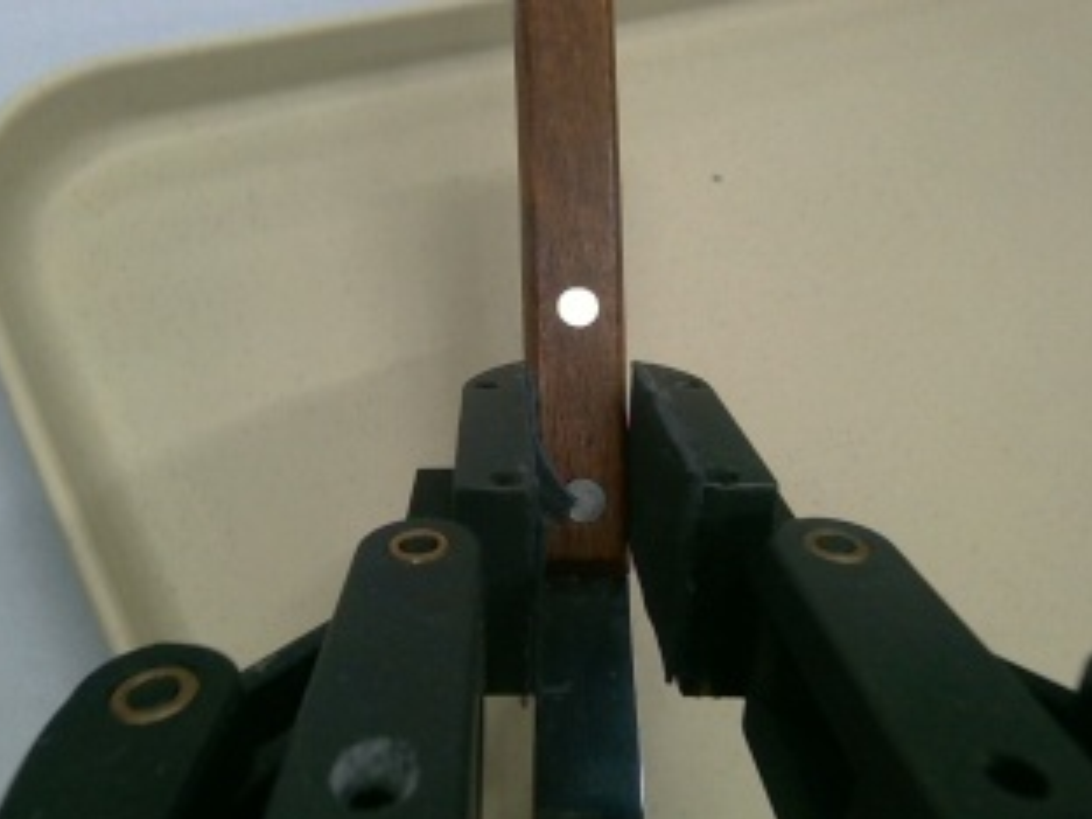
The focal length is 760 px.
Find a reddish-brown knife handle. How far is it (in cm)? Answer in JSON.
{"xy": [568, 253], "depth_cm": 10.0}
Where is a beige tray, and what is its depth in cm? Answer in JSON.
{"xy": [932, 180], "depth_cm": 19.9}
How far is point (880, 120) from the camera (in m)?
0.203
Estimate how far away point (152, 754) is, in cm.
5.3
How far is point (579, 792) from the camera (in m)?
0.084
